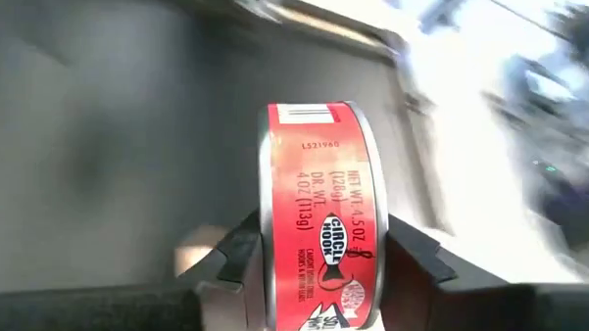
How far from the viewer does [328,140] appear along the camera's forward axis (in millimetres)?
89

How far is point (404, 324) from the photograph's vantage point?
74 millimetres

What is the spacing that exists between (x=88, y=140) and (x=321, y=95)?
34.4 cm

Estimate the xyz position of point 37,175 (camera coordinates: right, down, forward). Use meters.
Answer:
(-0.254, 0.010, 0.309)

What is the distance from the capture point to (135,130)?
0.369 metres

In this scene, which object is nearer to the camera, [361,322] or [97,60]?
[361,322]

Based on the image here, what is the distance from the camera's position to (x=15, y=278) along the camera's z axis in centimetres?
27.4

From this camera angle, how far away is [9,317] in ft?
0.116

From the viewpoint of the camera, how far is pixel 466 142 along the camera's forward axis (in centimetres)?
70.7

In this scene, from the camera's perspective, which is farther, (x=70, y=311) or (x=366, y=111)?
(x=366, y=111)

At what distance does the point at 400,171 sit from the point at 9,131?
53.2cm

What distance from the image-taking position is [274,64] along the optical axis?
511mm

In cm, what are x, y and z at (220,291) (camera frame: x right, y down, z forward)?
(-1.1, 1.9, 4.7)

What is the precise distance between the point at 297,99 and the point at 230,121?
12.5 cm

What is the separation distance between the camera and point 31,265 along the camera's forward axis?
11.11 inches

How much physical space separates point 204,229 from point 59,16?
309 mm

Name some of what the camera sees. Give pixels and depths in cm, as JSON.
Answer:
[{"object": "red-labelled can", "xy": [317, 220], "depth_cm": 8.0}]

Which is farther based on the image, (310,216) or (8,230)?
(8,230)
